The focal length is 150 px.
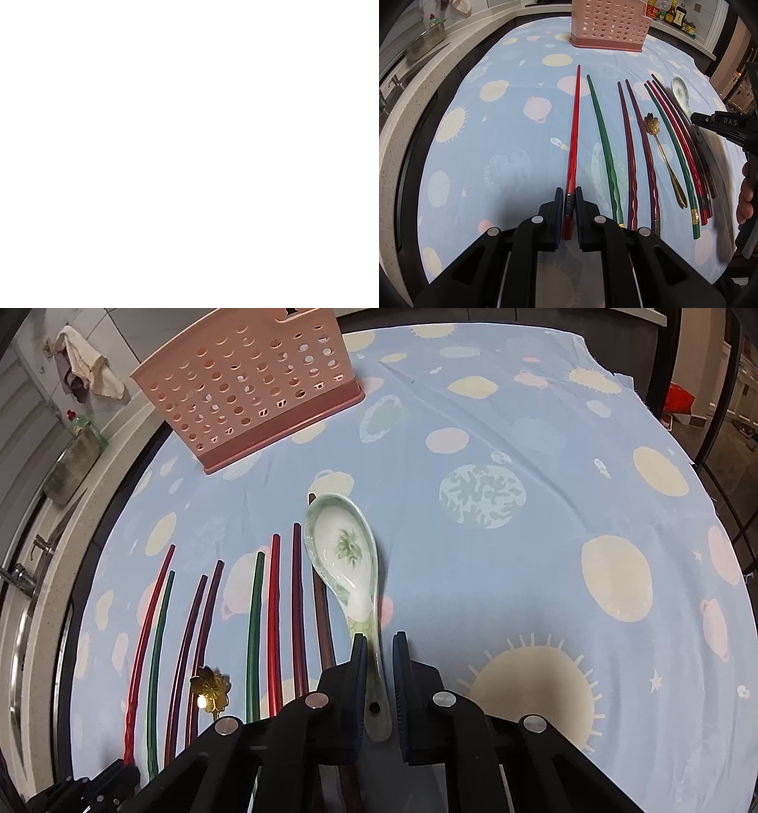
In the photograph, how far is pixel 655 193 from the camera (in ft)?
0.407

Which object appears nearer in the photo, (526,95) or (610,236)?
(610,236)

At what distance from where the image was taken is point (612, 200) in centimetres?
12.3

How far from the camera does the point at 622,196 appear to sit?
124 millimetres

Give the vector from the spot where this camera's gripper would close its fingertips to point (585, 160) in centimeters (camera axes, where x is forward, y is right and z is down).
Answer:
(0.9, 1.7, -2.8)

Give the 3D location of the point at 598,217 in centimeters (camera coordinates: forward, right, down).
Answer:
(7.7, 1.7, 3.7)

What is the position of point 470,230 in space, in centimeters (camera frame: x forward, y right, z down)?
(10.5, -9.6, 7.5)

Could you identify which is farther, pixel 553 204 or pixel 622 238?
pixel 553 204

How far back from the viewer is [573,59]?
22.0cm

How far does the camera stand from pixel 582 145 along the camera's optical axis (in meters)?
0.146

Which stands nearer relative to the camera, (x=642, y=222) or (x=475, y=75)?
(x=642, y=222)

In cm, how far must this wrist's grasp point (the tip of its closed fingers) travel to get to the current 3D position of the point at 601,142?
6.0

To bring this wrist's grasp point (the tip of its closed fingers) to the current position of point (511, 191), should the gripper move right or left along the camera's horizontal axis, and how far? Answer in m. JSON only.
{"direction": "left", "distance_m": 0.053}

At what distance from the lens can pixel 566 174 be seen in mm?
133

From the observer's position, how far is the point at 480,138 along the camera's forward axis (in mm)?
149

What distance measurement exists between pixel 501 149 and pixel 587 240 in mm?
123

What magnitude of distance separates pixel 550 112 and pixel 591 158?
72 mm

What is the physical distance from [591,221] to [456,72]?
0.388 metres

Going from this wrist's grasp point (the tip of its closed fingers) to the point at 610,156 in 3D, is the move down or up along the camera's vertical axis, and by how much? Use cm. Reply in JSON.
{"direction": "up", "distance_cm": 3.3}

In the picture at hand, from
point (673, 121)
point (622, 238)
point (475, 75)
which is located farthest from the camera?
point (475, 75)

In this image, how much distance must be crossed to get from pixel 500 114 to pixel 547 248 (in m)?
0.159

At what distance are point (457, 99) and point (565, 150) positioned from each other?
20.9 cm

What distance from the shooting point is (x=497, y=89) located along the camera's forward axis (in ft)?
0.604

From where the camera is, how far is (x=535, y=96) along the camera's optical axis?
0.176 m

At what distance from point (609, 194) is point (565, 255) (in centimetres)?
6.7

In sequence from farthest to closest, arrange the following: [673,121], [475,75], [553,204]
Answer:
1. [475,75]
2. [673,121]
3. [553,204]

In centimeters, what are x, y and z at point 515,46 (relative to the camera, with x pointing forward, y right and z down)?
(25.3, -12.4, -25.1)
